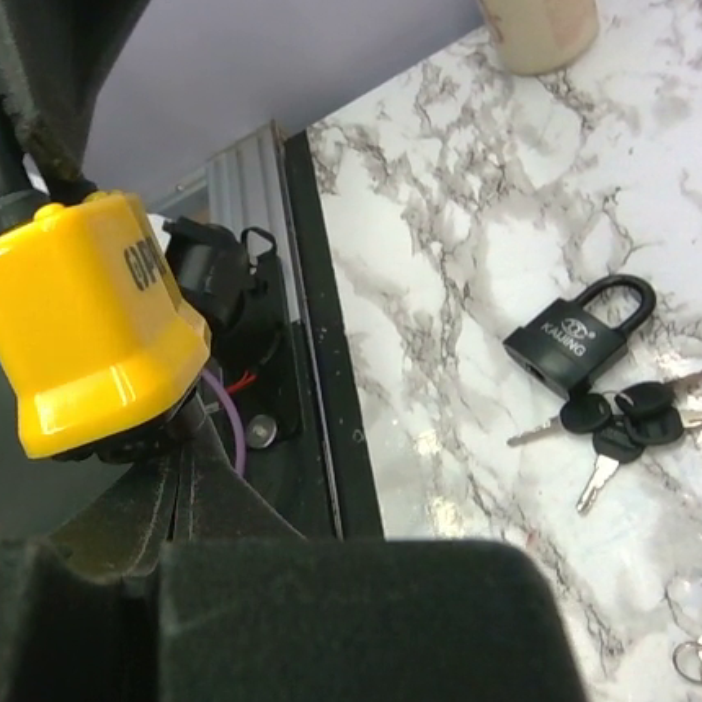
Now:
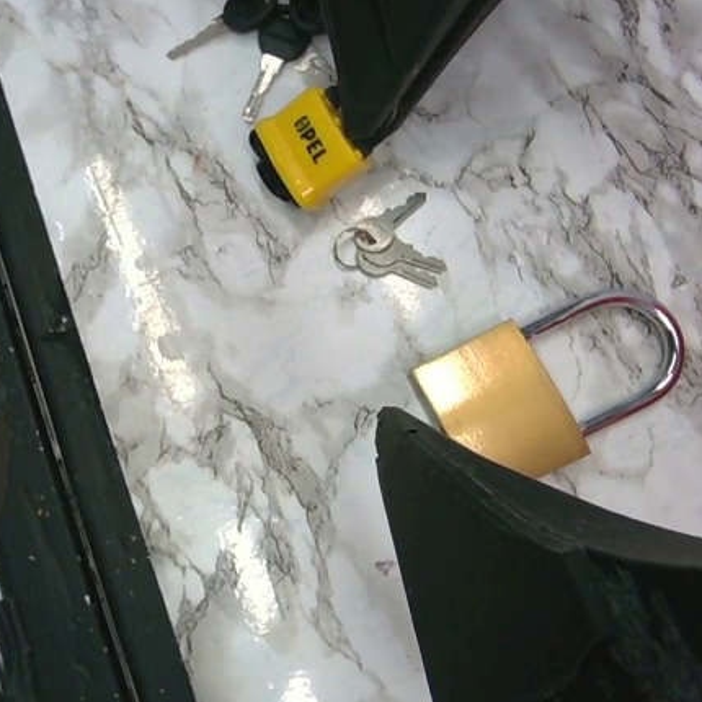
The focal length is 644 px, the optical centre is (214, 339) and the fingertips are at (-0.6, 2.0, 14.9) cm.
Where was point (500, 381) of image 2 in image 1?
out of view
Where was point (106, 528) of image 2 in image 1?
out of view
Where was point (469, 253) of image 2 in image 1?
out of view
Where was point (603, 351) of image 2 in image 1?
out of view
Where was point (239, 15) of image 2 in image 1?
[574, 419]
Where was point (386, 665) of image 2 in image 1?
out of view
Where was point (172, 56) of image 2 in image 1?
[511, 443]
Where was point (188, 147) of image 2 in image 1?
[522, 524]
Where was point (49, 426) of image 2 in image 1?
out of view
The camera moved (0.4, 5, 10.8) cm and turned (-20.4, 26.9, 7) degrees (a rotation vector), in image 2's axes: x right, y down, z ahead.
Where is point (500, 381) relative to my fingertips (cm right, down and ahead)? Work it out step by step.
In image 1: out of view, so can't triangulate
Depth ≈ 27.9 cm
Right of the camera = (x − centre x) × depth / focal length = (500 − 214) × 27.9 / 644 = 12.4 cm
Down from the camera = (y − centre y) × depth / focal length = (381 − 339) × 27.9 / 644 = 1.8 cm
From the fingertips = (right, down, depth) − fingertips = (12.4, 1.8, 27.9) − (-0.6, 2.0, 14.9) = (13.0, -0.2, 13.0) cm
Would the fingertips close on that exact spot? no
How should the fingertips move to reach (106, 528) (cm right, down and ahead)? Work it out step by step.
In image 1: out of view, so can't triangulate
Depth ≈ 33.0 cm
Right of the camera = (x − centre x) × depth / focal length = (106 − 214) × 33.0 / 644 = -5.5 cm
Down from the camera = (y − centre y) × depth / focal length = (528 − 339) × 33.0 / 644 = 9.7 cm
From the fingertips = (right, down, depth) − fingertips = (-5.5, 9.7, 33.0) − (-0.6, 2.0, 14.9) = (-4.9, 7.7, 18.1) cm
Would the fingertips close on that exact spot? no
